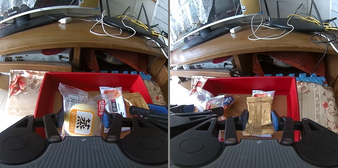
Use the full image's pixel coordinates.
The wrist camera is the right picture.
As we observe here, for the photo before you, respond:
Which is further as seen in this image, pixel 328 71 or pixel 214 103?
pixel 328 71

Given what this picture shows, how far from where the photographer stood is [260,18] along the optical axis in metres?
0.54

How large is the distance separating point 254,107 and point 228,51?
0.701ft

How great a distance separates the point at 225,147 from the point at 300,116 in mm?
234

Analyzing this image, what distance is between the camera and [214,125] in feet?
0.24

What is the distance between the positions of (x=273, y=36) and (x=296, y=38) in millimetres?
77

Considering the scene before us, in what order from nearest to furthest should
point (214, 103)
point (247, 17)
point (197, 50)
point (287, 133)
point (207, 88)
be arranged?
point (287, 133)
point (214, 103)
point (207, 88)
point (197, 50)
point (247, 17)

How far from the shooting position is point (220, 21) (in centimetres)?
41.2

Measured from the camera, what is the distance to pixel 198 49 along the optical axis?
39.0cm

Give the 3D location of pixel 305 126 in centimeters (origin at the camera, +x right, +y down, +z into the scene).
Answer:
(4.4, 3.6, 6.8)

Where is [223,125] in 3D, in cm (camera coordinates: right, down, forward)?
(-2.9, 3.8, 8.2)

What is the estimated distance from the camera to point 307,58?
1.099 ft

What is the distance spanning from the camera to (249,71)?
15.88 inches

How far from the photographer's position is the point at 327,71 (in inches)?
14.28

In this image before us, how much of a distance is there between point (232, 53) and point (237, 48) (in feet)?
0.07

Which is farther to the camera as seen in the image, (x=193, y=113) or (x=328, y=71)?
(x=328, y=71)

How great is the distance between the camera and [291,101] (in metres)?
0.24
